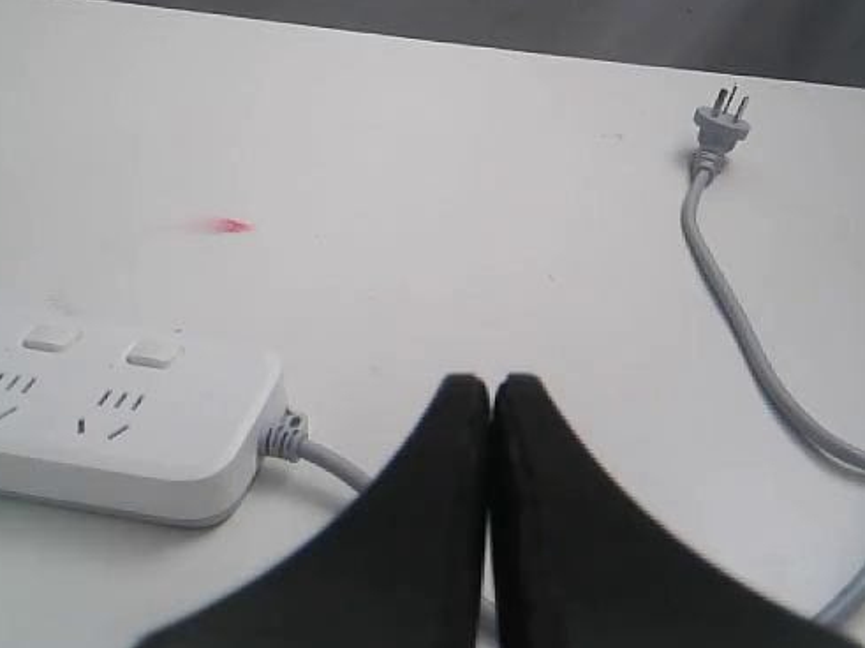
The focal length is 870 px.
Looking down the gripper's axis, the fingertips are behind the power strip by 15.8 cm.
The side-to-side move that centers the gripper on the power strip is 11.6 cm to the left.
